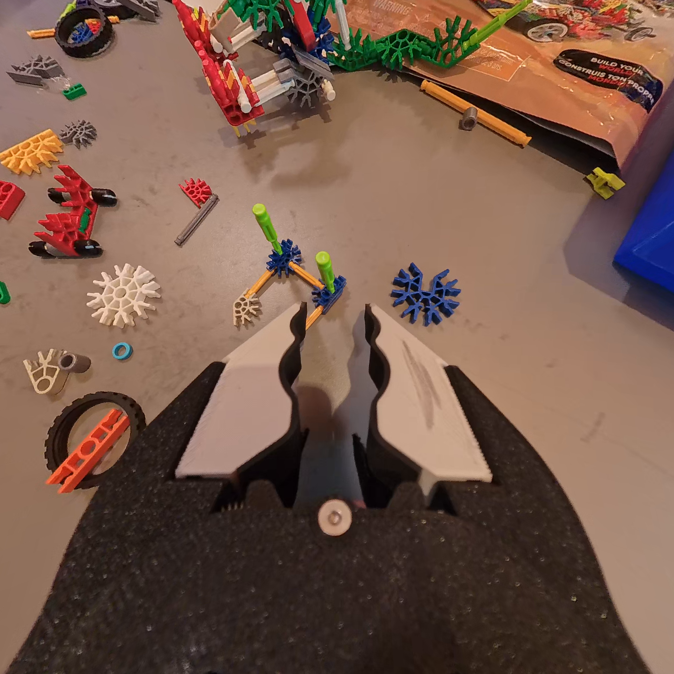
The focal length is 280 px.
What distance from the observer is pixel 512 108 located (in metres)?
0.18

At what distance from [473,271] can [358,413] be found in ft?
0.35

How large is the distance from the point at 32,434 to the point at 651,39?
1.517ft

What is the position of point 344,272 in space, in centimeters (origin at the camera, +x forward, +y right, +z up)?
(16.9, 0.5, 3.9)

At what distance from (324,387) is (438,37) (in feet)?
0.78

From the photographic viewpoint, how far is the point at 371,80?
0.696ft

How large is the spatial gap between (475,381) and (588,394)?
5.7 centimetres

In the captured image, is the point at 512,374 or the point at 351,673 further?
the point at 512,374

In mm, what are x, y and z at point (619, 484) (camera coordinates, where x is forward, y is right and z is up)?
(135, 135, -70)

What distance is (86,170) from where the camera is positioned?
0.19m

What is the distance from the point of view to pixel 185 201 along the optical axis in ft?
0.61

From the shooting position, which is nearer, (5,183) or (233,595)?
(233,595)

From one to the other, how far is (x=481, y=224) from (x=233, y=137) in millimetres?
179

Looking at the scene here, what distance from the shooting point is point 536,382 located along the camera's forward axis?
0.489 feet

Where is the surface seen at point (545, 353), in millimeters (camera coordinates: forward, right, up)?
(153, 113, -9)

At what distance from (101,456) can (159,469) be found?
115 millimetres

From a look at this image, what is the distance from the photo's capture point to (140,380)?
6.02 inches

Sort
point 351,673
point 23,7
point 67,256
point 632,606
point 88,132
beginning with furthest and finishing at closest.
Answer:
point 23,7 → point 88,132 → point 67,256 → point 632,606 → point 351,673

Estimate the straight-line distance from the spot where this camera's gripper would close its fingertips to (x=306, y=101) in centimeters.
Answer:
16.9

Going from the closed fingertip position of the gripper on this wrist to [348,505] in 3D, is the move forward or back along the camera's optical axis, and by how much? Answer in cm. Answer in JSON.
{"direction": "back", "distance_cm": 9.6}

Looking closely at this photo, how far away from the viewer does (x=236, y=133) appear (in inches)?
7.66

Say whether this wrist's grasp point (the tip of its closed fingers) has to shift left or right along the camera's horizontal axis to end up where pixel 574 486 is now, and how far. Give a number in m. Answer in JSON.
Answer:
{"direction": "right", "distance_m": 0.113}

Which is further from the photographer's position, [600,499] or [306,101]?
[306,101]

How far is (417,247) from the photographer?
6.80 inches

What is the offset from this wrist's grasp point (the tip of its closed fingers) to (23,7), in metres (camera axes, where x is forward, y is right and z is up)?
(0.088, -0.267, 0.265)

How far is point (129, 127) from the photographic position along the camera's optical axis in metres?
0.20

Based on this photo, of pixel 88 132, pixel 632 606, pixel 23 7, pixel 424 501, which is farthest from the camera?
pixel 23 7
